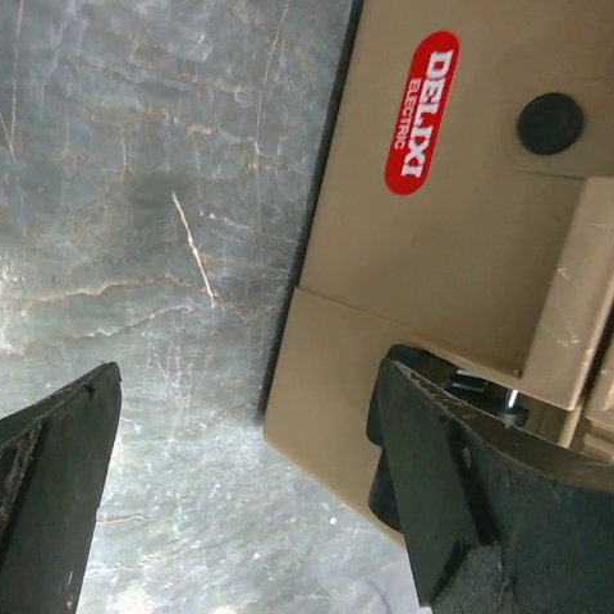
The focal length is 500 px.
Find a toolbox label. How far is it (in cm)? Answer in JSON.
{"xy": [432, 60], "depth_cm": 24.2}
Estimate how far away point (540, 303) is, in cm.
20.6
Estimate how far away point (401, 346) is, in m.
0.226
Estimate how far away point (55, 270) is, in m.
0.214
